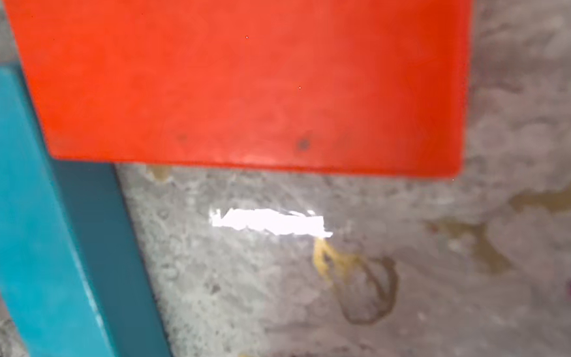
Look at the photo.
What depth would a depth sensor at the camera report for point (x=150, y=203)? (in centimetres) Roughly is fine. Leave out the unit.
8
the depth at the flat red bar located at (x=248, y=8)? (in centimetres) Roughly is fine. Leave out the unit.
5
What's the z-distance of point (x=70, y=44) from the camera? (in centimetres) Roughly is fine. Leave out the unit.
6
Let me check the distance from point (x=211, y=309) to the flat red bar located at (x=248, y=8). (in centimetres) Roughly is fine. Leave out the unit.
6
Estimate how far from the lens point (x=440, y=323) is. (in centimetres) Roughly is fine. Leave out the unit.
7
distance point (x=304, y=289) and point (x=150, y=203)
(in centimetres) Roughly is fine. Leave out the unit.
3
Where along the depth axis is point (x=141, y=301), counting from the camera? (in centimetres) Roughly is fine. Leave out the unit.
9
